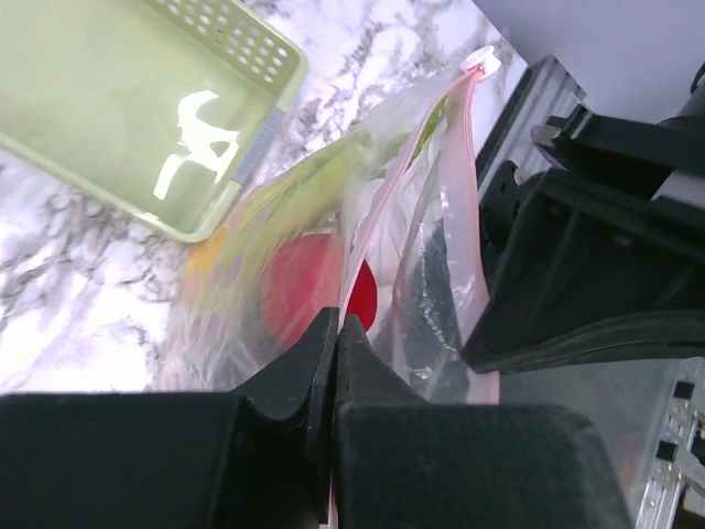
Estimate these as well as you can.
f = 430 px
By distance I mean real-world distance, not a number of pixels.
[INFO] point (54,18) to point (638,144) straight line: 0.472 m
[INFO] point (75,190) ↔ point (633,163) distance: 0.415 m
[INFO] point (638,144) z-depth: 0.123 m
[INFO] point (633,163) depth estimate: 0.127 m
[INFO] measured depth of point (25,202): 0.360 m
